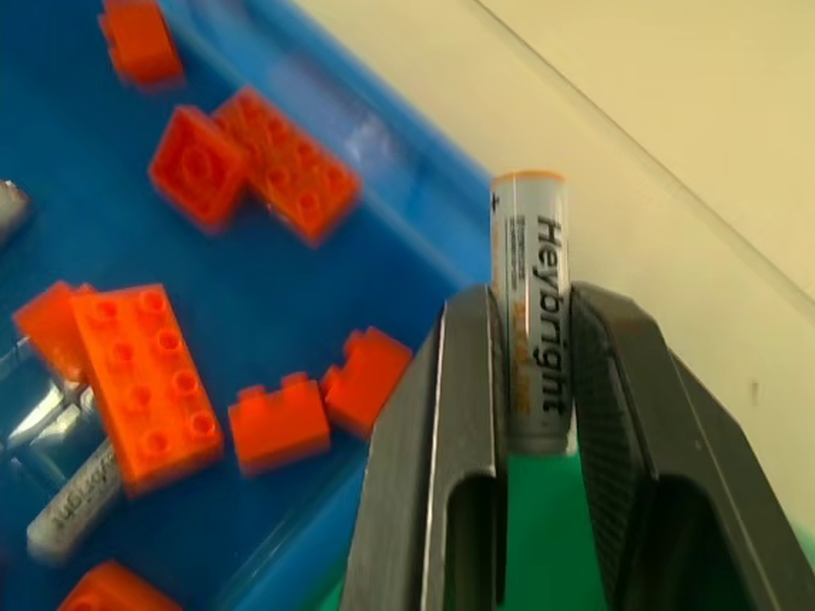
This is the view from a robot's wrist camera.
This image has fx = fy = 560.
the orange brick near (163, 429) depth (from camera):
0.175 m
the orange brick near (163, 429) max extent:
0.066 m
estimated 3D distance, the battery near (530, 272) to the orange brick near (163, 429):
0.142 m
